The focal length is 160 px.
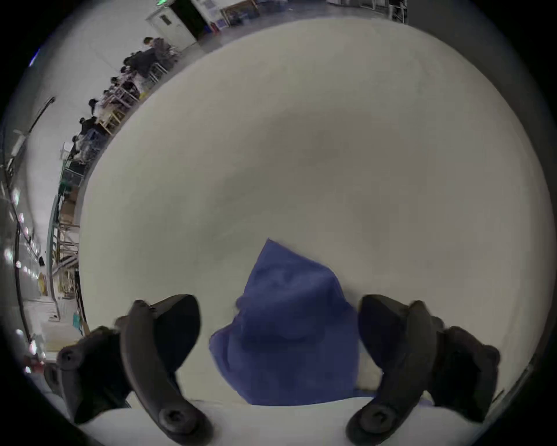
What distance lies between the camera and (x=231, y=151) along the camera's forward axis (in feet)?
0.646

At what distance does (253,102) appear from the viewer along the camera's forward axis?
0.205 meters

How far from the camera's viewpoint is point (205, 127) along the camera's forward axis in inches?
8.15

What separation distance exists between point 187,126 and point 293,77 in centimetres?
19.5

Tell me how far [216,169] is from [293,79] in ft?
0.643

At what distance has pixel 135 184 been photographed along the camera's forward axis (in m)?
0.241

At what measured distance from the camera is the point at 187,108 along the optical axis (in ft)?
0.792

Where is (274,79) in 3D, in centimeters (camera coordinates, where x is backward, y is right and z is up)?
(-20.5, -0.7, 23.9)

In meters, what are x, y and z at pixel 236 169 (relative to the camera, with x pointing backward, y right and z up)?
(-0.195, -0.052, 0.068)

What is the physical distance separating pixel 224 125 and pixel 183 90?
26.0 centimetres

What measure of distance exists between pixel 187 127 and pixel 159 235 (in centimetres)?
18.3

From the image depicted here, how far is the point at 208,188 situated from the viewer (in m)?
0.192

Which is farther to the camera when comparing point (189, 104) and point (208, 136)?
point (189, 104)

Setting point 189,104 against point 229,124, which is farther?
point 189,104

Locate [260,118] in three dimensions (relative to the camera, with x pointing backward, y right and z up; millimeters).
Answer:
(-202, -25, 147)

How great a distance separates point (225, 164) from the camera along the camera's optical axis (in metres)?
0.195

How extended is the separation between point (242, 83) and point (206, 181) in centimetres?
19.1

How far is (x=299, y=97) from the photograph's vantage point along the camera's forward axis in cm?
20.0

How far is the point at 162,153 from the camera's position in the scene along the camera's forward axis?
0.745ft

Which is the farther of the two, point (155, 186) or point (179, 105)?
point (179, 105)

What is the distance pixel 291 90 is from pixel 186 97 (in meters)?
0.244
